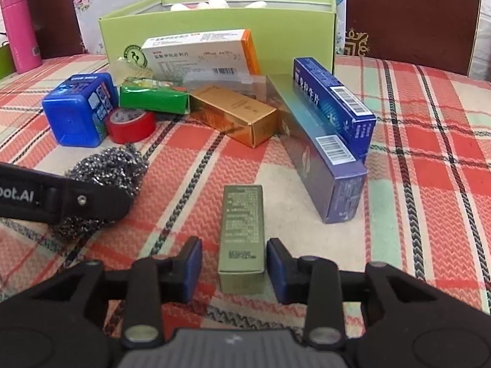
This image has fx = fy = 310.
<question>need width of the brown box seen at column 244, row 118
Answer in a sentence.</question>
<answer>It measures about 3.8 cm.</answer>
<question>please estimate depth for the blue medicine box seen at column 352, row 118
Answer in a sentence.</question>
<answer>I'd estimate 18.0 cm.</answer>
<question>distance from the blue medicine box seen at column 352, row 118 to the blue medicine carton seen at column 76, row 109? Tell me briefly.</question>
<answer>Around 21.8 cm, point to point.</answer>
